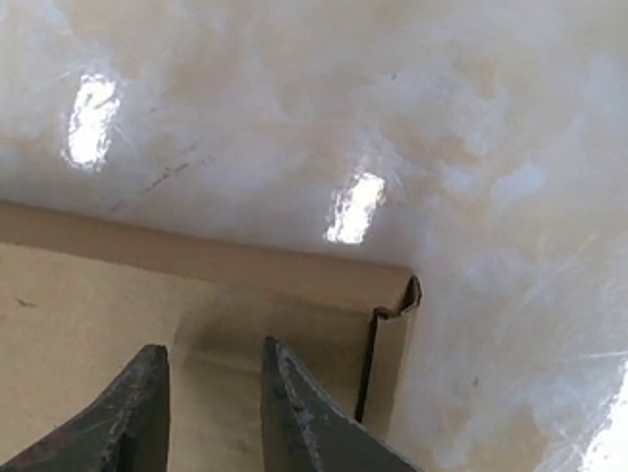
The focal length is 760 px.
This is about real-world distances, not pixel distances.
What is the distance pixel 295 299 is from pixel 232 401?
25 millimetres

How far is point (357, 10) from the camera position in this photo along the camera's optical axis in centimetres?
19.1

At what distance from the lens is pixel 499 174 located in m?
0.188

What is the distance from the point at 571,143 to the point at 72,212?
13.3 centimetres

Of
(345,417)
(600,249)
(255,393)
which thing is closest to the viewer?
(345,417)

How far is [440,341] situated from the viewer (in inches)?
7.63

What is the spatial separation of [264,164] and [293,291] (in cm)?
5.5

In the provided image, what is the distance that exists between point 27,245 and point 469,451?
0.392ft

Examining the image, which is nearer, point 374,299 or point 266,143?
point 374,299

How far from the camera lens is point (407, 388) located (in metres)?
0.196

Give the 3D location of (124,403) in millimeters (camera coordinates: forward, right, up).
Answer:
(106, -27, -24)

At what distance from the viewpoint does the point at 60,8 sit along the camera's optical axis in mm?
207

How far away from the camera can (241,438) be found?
6.01 inches

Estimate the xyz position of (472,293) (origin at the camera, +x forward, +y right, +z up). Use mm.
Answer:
(191, 39, -14)

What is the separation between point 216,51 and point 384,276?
0.074 m

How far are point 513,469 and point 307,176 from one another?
90 mm

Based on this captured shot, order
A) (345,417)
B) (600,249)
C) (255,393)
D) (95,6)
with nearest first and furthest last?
(345,417)
(255,393)
(600,249)
(95,6)

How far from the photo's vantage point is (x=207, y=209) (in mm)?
204

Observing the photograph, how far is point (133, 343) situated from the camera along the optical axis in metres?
0.157

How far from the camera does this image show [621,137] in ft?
0.597

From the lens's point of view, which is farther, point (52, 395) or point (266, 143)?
point (266, 143)

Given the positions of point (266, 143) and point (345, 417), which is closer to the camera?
point (345, 417)

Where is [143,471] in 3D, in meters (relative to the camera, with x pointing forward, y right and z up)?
(0.098, -0.023, -0.031)
